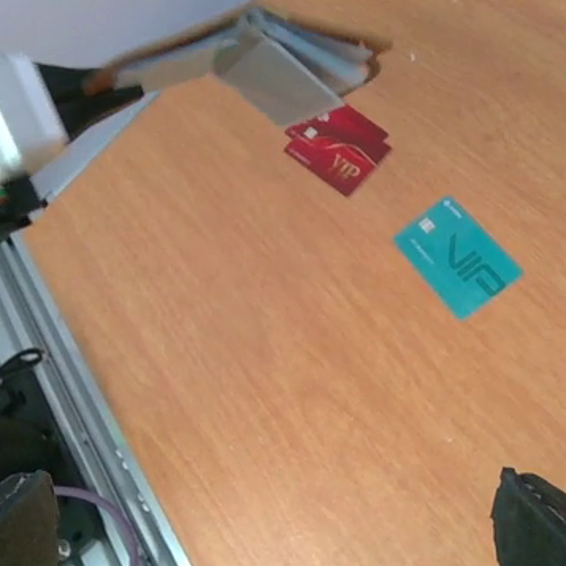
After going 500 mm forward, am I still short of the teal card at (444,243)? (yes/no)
No.
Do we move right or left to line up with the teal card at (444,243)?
Right.
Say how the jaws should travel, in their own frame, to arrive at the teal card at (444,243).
Right: 123 mm, down: 97 mm, forward: 349 mm.
